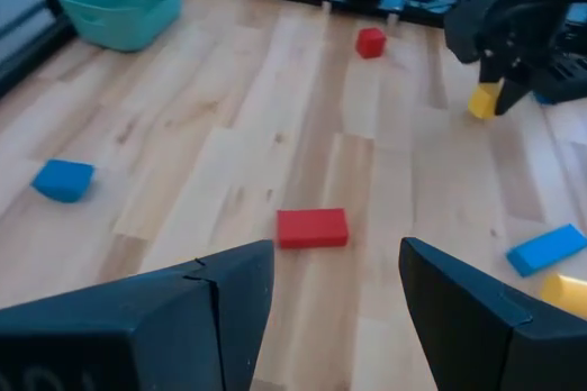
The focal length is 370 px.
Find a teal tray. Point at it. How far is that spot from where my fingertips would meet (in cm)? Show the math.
Where the fingertips would meet: at (336, 256), depth ≈ 11.0 cm
Teal tray: at (118, 12), depth ≈ 42.0 cm
Ahead = object depth - fingertip depth = 42.0 - 11.0 = 31.0 cm
Right of the fingertips ≈ -22.5 cm
Down from the fingertips ≈ -22.8 cm
Total distance = sqrt(ahead^2 + right^2 + down^2) = sqrt(31.0^2 + (-22.5)^2 + (-22.8)^2) = 44.6 cm
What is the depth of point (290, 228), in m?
0.309
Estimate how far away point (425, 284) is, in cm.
8.6
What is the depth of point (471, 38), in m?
0.329
